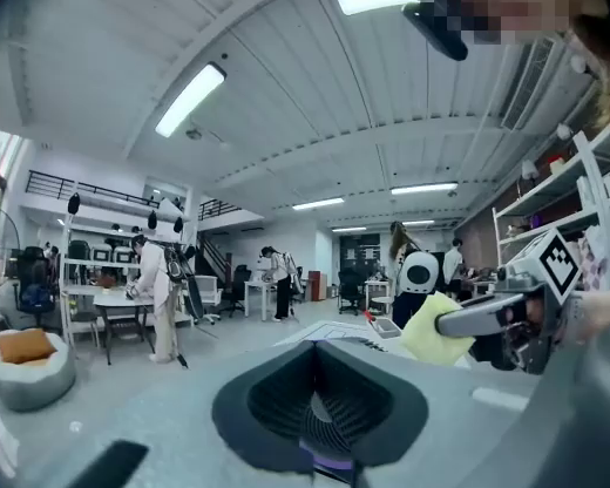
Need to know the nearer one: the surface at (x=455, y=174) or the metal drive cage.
I can't tell, because I don't see any metal drive cage.

Find the distance between the surface at (x=373, y=165) and the cloth at (x=420, y=334).
They're about 3.39 meters apart.

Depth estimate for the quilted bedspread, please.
I don't see a quilted bedspread.

